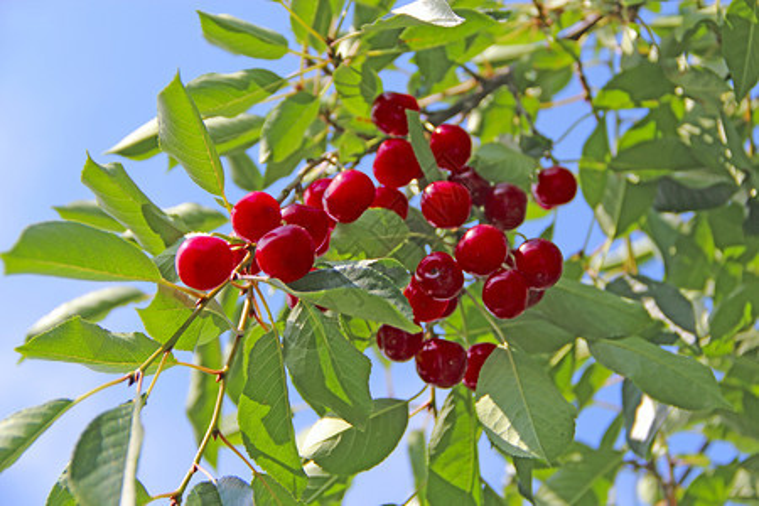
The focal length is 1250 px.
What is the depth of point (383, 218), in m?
0.45
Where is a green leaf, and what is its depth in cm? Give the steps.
Position in the image: (269, 414)
Edges: (255, 334), (290, 493)
Apparent size = sqrt((290 - 255)**2 + (493 - 334)**2) = 163 px
Real size ~ 5.6 cm
Depth = focal length * real size / apparent size = 1250 * 5.6 / 163 = 42.9 cm
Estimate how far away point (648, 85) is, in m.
0.60
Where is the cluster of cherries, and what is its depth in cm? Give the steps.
Position in the image: (436, 272)
Edges: (193, 235), (557, 248)
Apparent size = sqrt((557 - 193)**2 + (248 - 235)**2) = 364 px
Real size ~ 13.5 cm
Depth = focal length * real size / apparent size = 1250 * 13.5 / 364 = 46.4 cm
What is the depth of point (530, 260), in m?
0.47
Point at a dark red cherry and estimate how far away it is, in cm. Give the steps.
Position in the image: (285, 253)
Edges: (258, 263), (312, 242)
Apparent size = sqrt((312 - 258)**2 + (263 - 242)**2) = 58 px
Real size ~ 1.9 cm
Depth = focal length * real size / apparent size = 1250 * 1.9 / 58 = 40.9 cm
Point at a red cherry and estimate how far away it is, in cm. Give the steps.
Position in the image: (204, 262)
Edges: (176, 267), (233, 257)
Apparent size = sqrt((233 - 176)**2 + (267 - 257)**2) = 58 px
Real size ~ 1.9 cm
Depth = focal length * real size / apparent size = 1250 * 1.9 / 58 = 40.9 cm
